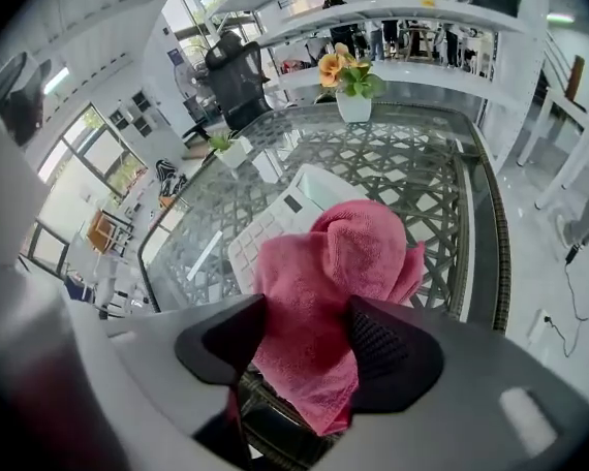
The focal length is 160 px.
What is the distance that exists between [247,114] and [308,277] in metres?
1.18

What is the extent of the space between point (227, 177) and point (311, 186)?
0.26m

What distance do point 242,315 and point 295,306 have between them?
29 millimetres

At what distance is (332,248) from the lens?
9.5 cm

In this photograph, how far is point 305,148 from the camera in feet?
0.95

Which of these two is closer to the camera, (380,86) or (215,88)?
(380,86)

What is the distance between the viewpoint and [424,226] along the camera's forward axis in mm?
138

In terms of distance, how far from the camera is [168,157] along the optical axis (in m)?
2.79

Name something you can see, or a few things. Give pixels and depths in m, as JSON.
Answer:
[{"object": "crumpled pink terry cloth", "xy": [333, 263], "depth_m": 0.093}, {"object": "flat white calculator", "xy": [271, 232], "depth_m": 0.170}]

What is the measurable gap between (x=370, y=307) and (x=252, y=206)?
0.23 m

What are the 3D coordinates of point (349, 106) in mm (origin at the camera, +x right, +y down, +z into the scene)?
(103, -246, 229)

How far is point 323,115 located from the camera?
0.34 m

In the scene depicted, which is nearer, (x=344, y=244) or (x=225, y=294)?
(x=344, y=244)

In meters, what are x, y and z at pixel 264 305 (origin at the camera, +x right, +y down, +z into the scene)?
(-0.019, 0.042, 0.091)

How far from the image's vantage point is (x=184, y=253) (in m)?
0.26

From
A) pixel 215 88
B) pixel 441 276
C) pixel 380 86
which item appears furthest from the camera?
pixel 215 88

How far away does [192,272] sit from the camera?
0.23m

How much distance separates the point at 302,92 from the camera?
3.723 ft
